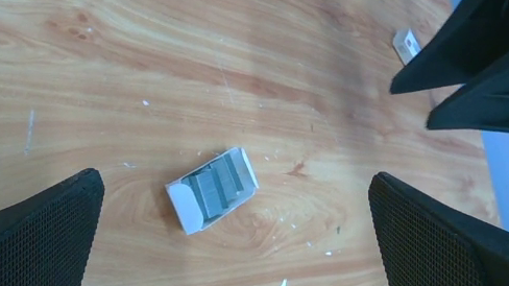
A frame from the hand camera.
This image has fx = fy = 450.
The breadth of the small white box seen at (220, 185) is about 0.033 meters.
From the lens, the small white box seen at (220, 185) is about 0.276 meters away.
